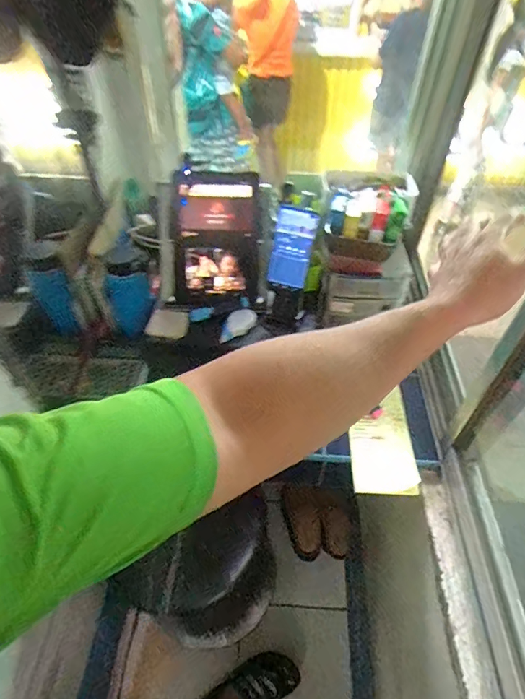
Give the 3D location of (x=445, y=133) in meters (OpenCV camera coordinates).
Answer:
(0.395, -0.466, 0.915)

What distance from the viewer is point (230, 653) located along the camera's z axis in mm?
1136

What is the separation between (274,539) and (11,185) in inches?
45.30

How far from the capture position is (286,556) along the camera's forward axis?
4.160 ft

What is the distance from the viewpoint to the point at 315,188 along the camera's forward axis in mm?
906

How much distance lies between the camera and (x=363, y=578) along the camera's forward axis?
1188 millimetres

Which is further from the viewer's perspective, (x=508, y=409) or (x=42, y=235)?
(x=42, y=235)

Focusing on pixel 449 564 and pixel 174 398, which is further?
pixel 449 564

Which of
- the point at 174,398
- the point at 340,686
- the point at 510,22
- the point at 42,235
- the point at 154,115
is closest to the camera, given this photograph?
the point at 174,398

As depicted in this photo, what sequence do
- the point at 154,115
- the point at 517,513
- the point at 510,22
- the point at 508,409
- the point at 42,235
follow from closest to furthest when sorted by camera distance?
the point at 508,409
the point at 42,235
the point at 154,115
the point at 517,513
the point at 510,22

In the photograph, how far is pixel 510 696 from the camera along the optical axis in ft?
1.749

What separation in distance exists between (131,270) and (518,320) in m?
0.647

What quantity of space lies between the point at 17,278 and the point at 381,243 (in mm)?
723

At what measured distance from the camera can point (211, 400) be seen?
300 millimetres

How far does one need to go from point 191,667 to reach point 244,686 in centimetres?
14.6

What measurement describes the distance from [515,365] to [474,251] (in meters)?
0.221

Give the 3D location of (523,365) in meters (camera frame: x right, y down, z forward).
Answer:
(0.334, 0.020, 0.541)

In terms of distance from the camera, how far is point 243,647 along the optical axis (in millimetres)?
1148

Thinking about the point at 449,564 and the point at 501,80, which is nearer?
the point at 449,564

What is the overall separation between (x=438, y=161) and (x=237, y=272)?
53.4 centimetres

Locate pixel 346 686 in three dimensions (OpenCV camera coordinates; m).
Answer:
(0.212, 0.853, 1.069)

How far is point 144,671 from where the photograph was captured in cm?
108.1

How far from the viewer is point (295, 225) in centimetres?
76.8
